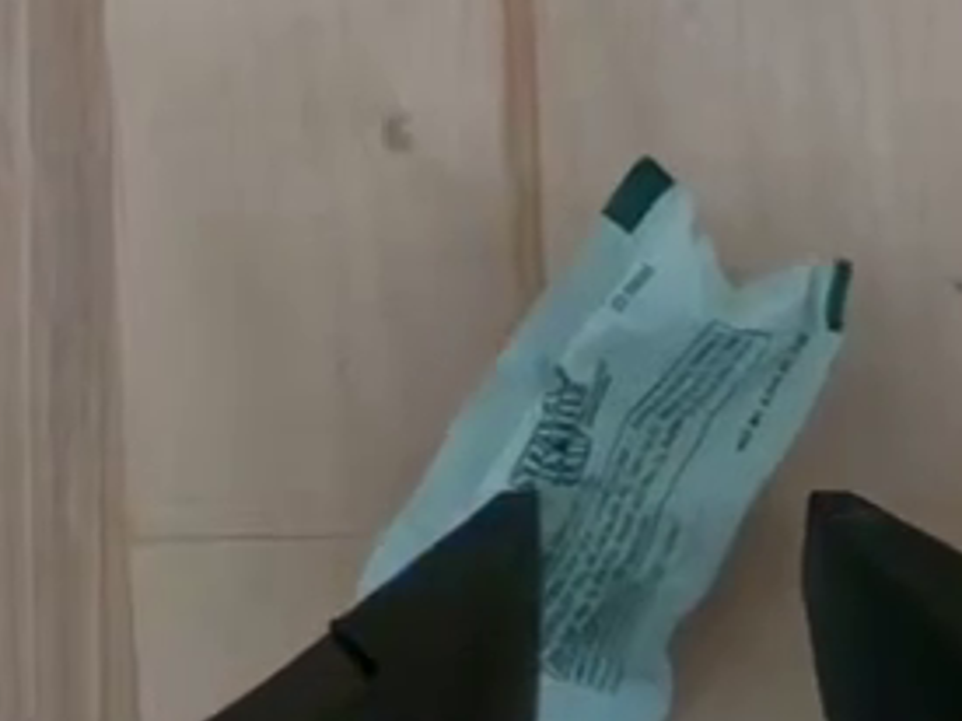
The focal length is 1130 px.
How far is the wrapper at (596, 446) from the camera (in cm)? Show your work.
Actual span ≈ 2.9 cm
Edges: (481, 386), (741, 523)
Apparent span = √((741 - 481)² + (523 - 386)²) = 294 px
Distance from the camera = focal length · actual span / apparent span = 1130 · 2.9 / 294 = 11.1 cm
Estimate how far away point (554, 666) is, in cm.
10.5
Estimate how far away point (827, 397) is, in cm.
10.9
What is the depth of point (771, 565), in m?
0.110
